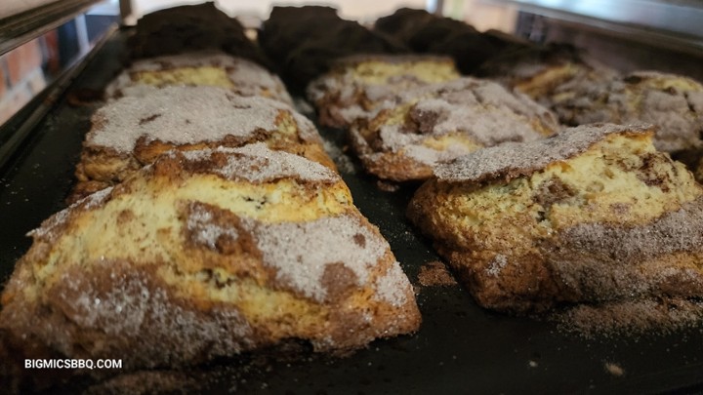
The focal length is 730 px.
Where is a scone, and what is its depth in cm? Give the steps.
Location: (186, 130)
Opposite edges: (83, 143), (306, 118)
Size in pixels = √((306 - 83)² + (143 - 118)²) = 224 px
True size ≈ 10.0 cm
Depth = focal length × true size / size in pixels = 730 × 10.0 / 224 = 32.6 cm
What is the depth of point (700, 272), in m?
0.276
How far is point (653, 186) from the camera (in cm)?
28.9
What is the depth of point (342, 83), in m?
0.438
